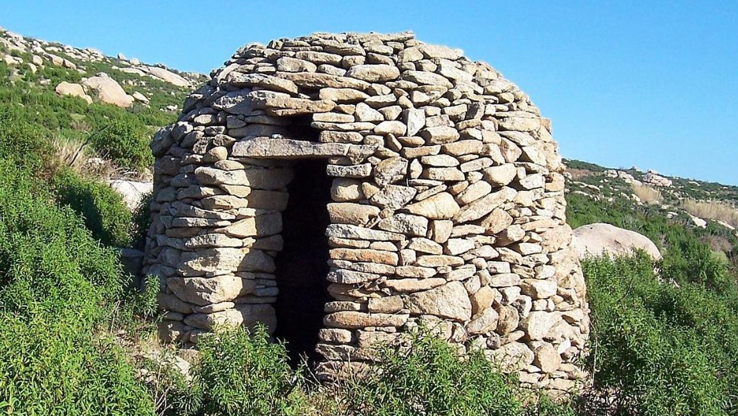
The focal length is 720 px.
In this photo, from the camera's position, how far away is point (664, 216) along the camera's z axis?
2300cm

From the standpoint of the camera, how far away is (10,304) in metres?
5.27

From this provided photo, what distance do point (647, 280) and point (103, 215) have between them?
25.4ft

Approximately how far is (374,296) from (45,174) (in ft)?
21.5

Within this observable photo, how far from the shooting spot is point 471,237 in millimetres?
5821

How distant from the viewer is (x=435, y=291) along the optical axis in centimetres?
554

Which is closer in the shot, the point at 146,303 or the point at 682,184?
the point at 146,303

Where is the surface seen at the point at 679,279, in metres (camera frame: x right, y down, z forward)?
(5.40, 1.24, 12.52)

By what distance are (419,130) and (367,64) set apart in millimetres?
796

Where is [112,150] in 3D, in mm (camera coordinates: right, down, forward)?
(-4731, -1055, 13243)

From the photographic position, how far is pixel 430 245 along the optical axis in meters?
5.57

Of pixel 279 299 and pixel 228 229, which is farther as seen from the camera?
pixel 279 299

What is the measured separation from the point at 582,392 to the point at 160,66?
123ft

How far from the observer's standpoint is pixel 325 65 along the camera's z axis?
6.04m

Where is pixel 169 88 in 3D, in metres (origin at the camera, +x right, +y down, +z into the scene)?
(-8.81, -5.29, 31.69)

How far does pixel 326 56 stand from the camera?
6103mm

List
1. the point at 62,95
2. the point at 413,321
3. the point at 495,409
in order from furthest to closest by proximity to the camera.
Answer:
1. the point at 62,95
2. the point at 413,321
3. the point at 495,409

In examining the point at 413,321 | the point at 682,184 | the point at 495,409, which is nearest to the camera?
the point at 495,409

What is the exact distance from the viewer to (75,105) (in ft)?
69.0

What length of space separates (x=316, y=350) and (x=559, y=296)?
7.19ft

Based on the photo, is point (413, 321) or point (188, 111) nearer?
point (413, 321)

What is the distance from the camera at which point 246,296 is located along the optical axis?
617 cm

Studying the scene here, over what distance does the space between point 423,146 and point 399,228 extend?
0.69 m
